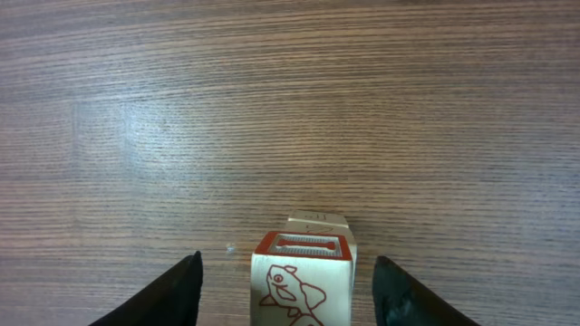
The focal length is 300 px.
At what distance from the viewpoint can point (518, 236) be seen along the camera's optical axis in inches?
6.48

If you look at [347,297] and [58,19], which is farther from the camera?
[58,19]

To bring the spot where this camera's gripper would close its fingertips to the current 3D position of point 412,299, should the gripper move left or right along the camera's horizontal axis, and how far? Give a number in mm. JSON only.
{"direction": "right", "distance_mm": 29}

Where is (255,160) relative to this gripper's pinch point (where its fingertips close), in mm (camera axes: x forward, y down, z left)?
(84, -36, 19)

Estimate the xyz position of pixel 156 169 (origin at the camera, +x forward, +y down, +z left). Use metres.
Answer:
(0.185, 0.005, 0.083)

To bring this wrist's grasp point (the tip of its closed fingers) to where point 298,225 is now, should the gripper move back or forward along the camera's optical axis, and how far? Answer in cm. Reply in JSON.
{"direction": "forward", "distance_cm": 4.5}

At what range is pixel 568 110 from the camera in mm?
162

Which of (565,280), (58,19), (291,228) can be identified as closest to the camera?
(291,228)

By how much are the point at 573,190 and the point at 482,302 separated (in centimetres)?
8.0

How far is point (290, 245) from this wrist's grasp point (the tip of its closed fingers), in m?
0.008

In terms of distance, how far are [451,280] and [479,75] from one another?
119mm

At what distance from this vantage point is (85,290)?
190 millimetres

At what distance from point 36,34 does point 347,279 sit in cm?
24.4

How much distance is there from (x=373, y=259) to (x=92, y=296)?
7.11 inches

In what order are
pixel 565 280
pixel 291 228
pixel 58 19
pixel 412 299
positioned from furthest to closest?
pixel 58 19 > pixel 565 280 > pixel 291 228 > pixel 412 299

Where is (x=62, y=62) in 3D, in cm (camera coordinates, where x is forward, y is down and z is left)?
(19.1, -6.5, 14.8)

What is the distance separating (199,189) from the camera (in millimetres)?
182

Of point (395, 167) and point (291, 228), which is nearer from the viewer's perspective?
point (291, 228)

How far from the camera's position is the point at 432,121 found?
169 millimetres

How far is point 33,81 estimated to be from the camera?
19.3 centimetres

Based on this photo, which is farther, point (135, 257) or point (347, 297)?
point (135, 257)

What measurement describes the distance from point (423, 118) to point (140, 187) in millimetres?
178

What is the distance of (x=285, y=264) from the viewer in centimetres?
8.6

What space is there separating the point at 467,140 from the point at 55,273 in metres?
0.271

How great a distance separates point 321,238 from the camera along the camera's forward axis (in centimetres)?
10.7

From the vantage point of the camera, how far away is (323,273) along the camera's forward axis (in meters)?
0.085

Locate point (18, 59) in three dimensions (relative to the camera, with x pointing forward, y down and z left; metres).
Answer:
(0.194, -0.069, 0.179)
